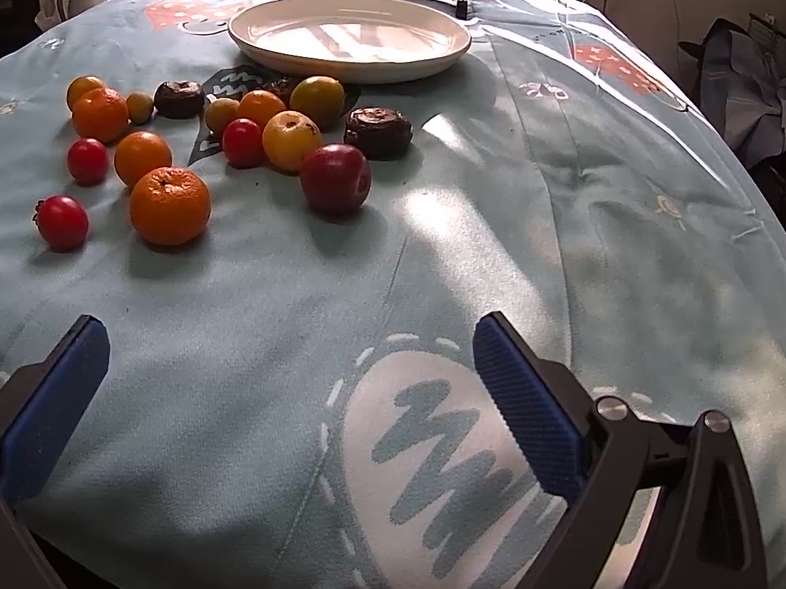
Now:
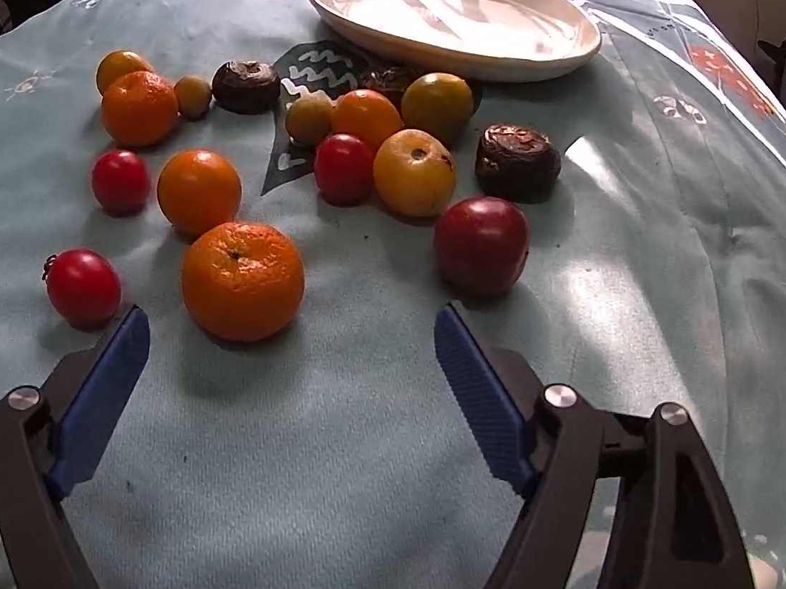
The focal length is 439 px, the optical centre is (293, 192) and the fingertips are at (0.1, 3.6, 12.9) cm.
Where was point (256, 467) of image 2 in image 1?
[174, 313]
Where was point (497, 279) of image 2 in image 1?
[341, 198]
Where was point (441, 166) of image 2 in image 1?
[306, 131]
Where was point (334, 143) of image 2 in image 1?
[235, 125]
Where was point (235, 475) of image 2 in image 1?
[160, 318]
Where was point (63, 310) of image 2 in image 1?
[48, 238]
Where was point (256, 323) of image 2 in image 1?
[177, 228]
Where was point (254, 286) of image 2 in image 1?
[175, 199]
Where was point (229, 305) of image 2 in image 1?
[159, 214]
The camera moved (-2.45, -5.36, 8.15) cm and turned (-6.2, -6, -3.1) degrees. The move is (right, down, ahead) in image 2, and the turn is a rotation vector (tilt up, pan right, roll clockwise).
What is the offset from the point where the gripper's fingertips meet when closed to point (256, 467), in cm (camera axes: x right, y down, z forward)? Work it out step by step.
Same point in image 1: (174, 313)
Lens distortion: too large to triangulate
Depth by eye ~ 11.6 cm
Right of the camera ~ -1.2 cm
Down from the camera ~ 8.5 cm
Offset = (right, down, depth) - fingertips = (-1.2, 8.5, 11.6) - (0.1, 3.6, 12.9) = (-1.3, 4.9, -1.3) cm
Would the fingertips close on that exact spot? no
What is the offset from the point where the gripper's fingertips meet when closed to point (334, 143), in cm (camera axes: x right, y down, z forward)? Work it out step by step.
Same point in image 1: (235, 125)
Lens distortion: small
Corrected for the turn = (235, 125) rotated by (6.2, 6, 3.1) degrees = (286, 74)
Parallax in y = 74 - 143 = -69 px
Pixels from centre = 74 - 192 = -118 px
Depth = (focal length * move down - pixels from centre * move ahead) / parallax = (439 * (-5.36) - (-118) * 8.15) / (-69) = (-2353.04 - (-961.7)) / (-69) = -1391.34 / (-69) = 20.2 cm
Right of the camera = (x - centre x) * depth / focal length = (334 - 293) * 20.2 / 439 = 1.9 cm
Down from the camera = (y - centre y) * depth / focal length = (143 - 192) * 20.2 / 439 = -2.3 cm
Offset = (right, down, depth) - fingertips = (1.9, -2.3, 20.2) - (0.1, 3.6, 12.9) = (1.8, -5.9, 7.3) cm
Would the fingertips close on that exact spot? no
